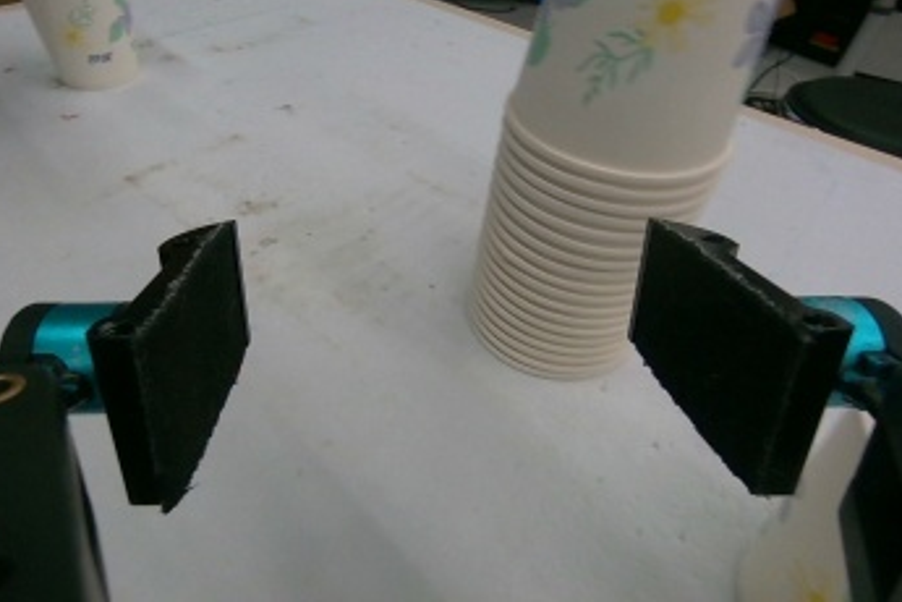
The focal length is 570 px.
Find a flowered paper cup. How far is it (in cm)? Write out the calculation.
Pixel: (647, 43)
Opposite edges: (540, 19), (744, 87)
Apparent span = sqrt((744 - 540)^2 + (87 - 19)^2) = 215 px
Real span: about 5.8 cm
Depth = focal length * real span / apparent span = 570 * 5.8 / 215 = 15.4 cm
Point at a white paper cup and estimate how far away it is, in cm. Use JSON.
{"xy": [77, 3], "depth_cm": 34.8}
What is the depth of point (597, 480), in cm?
19.3
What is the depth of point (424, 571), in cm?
16.9
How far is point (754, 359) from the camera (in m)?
0.079
